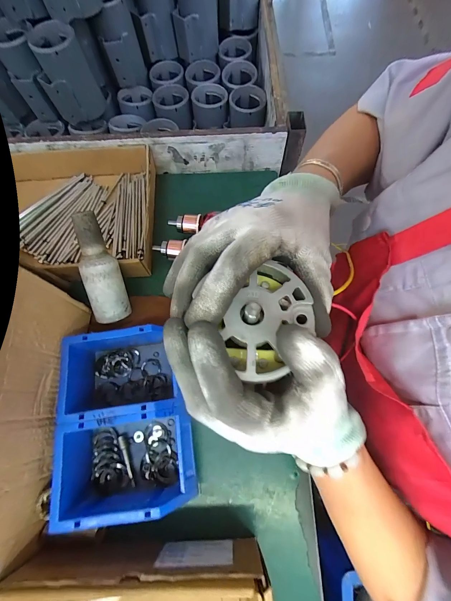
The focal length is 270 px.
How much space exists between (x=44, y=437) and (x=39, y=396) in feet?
0.168

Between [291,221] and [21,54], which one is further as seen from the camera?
[21,54]

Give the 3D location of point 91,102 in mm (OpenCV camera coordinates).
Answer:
(-280, -415, 560)

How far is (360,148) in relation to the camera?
0.937 ft

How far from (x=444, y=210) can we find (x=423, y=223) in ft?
0.044

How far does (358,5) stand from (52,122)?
2.050 metres

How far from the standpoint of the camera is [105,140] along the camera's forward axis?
1.595 ft

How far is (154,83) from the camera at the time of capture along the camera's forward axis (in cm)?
61.5

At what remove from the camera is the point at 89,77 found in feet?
1.743

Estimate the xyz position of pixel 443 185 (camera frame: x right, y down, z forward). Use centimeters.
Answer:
(15.4, -8.1, 18.9)

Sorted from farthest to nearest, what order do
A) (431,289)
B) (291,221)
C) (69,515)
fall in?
(69,515), (431,289), (291,221)

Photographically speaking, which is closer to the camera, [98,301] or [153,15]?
[98,301]

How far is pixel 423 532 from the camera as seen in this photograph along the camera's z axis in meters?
0.206

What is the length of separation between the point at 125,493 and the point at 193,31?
2.840 feet

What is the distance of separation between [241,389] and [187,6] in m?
0.777

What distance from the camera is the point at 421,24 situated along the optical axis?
1.786m

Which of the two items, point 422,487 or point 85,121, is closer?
point 422,487

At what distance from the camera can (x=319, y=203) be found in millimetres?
204

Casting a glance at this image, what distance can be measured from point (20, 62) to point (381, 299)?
0.728 metres

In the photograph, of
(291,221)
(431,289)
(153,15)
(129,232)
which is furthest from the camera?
(153,15)

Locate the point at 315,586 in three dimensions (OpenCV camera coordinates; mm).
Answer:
(108, 345, 322)

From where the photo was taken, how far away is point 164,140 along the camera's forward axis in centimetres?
48.3

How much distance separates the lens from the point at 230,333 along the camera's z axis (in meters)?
0.164
